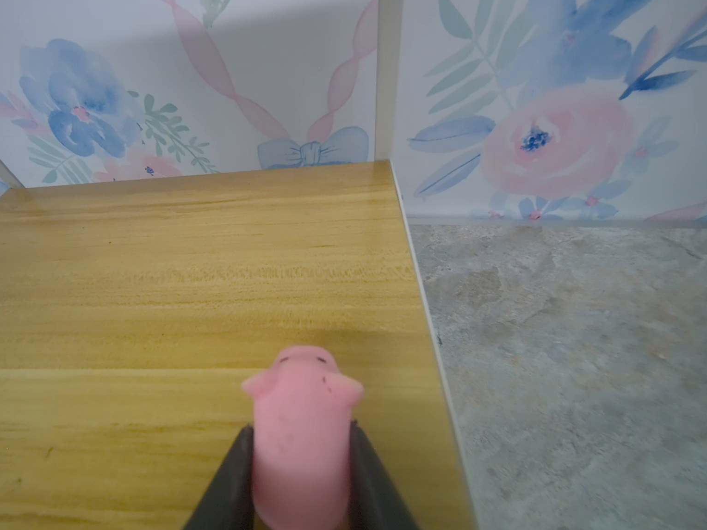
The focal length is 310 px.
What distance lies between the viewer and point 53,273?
0.148m

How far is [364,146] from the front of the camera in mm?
392

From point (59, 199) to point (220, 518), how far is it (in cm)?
24.5

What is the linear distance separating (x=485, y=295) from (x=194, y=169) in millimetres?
397

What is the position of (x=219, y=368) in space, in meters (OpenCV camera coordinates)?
(-0.055, 0.039, 0.118)

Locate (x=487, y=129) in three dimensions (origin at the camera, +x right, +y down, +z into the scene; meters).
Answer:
(0.144, -0.141, 0.378)

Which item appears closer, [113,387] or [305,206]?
[113,387]

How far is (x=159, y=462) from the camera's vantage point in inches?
3.78

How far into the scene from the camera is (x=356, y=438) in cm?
8.5

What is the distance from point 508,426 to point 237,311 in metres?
0.241

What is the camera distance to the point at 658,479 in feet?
0.835

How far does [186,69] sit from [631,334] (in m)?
0.510

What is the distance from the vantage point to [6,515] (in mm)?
83

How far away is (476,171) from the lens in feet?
1.354

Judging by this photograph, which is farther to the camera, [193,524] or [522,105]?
[522,105]

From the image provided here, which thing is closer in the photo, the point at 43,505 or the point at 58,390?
the point at 43,505

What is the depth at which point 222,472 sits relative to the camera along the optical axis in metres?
0.069
